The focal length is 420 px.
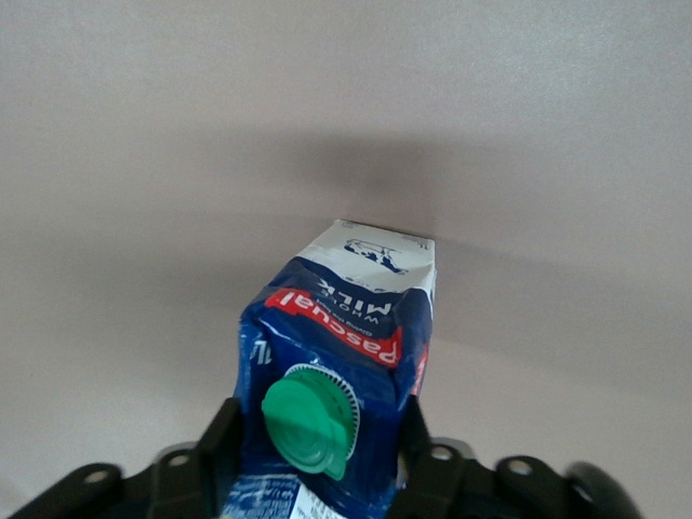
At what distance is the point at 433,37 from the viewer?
0.25 meters

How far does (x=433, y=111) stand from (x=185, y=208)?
203mm

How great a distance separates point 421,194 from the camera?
0.943 ft

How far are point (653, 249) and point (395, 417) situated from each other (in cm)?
22.9

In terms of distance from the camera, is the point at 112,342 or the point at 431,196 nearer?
the point at 431,196

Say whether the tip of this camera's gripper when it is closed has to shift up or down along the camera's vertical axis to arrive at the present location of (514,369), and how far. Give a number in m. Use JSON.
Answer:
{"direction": "down", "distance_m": 0.022}

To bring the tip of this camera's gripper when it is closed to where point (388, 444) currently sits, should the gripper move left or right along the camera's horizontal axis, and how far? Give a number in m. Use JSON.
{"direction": "right", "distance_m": 0.024}

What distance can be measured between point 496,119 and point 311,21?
0.13 metres

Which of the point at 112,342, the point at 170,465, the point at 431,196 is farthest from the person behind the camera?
the point at 112,342

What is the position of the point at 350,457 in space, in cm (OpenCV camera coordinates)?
(0.1, 6.4, 13.6)

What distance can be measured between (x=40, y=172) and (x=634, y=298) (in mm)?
473

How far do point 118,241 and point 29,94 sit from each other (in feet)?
0.43

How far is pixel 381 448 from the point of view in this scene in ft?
0.45

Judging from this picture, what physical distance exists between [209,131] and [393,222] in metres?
0.15

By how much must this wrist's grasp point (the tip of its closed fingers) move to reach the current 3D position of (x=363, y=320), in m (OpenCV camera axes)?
(0.017, -0.036, 0.005)

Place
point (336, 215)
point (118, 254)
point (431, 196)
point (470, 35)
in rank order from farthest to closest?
point (118, 254) > point (336, 215) > point (431, 196) > point (470, 35)

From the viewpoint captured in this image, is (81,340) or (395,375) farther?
(81,340)

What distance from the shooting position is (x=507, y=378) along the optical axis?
0.32m

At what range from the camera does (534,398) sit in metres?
0.32

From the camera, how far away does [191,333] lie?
1.237 ft

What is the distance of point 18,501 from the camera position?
0.55 meters

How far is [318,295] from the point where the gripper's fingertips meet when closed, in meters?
0.05

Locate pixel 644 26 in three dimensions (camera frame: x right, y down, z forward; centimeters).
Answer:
(16.3, -12.9, 22.8)

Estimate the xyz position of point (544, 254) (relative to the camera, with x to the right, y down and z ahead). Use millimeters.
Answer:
(133, -4, 282)

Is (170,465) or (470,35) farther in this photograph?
(470,35)

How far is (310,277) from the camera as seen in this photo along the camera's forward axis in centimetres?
18.7

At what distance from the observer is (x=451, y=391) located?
0.34 meters
